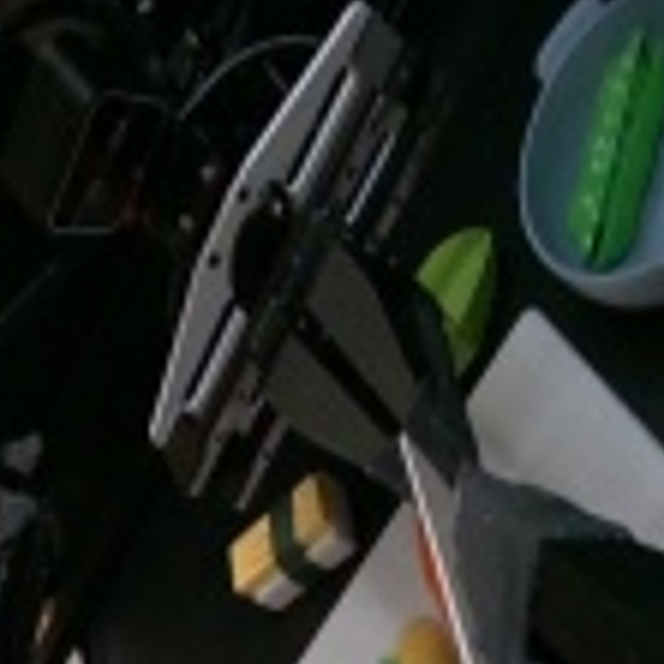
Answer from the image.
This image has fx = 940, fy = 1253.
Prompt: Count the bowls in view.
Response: There is one bowl in view.

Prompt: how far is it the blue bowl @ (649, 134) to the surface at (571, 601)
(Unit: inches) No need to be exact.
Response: 17

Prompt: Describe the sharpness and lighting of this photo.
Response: The photo is blurry and dimly lit, with a very dark background.

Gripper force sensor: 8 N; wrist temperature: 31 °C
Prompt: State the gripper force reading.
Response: 8 N

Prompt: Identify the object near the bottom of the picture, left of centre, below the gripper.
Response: It looks like a toy piece of egg sushi, with a yellow top, a white base and a dark band around it.

